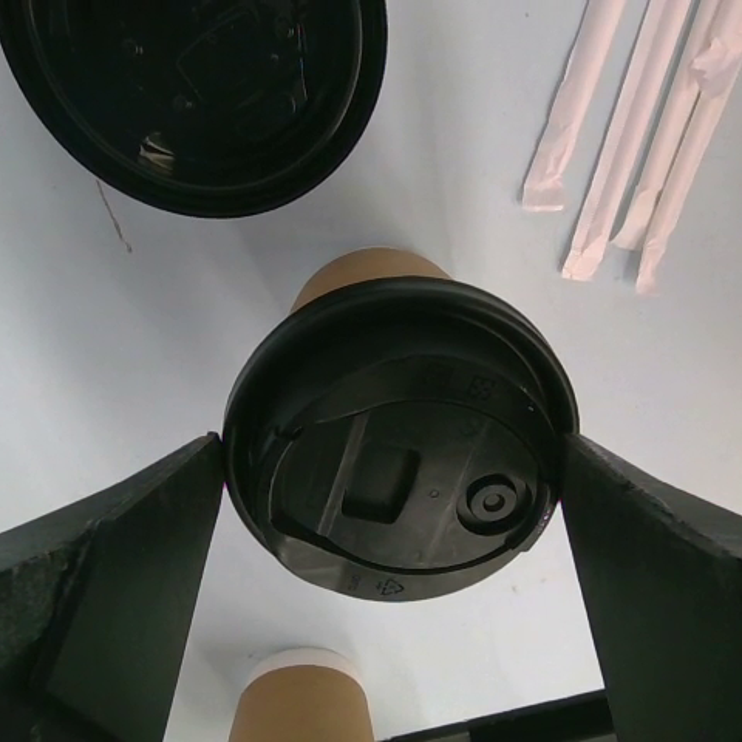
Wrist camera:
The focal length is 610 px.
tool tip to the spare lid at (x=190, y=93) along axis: 8.1 cm
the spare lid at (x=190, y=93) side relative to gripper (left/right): Left
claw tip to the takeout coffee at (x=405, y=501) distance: 1.6 cm
